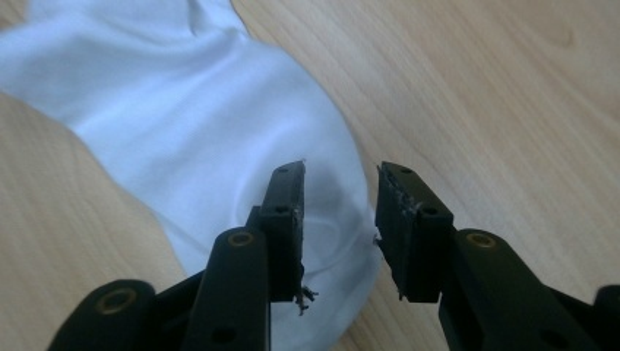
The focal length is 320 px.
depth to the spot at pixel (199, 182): 12.6 cm
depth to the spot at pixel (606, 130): 15.7 cm
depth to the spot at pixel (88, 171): 14.0 cm
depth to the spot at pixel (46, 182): 13.8 cm
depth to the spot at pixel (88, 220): 13.8 cm
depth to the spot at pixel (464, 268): 6.4 cm
